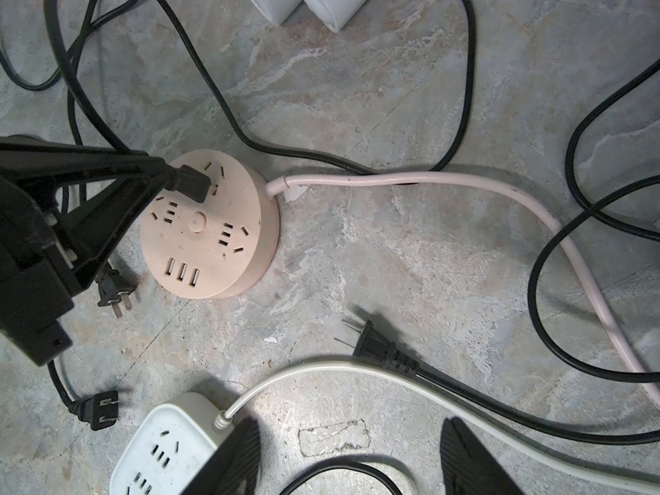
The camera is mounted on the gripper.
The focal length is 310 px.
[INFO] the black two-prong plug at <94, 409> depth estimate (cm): 26.3
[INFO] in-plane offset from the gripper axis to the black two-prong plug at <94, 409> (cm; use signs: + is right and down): -21.3, 13.5
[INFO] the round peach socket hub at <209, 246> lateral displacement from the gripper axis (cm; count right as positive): -10.4
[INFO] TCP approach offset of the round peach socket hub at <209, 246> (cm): 15.1
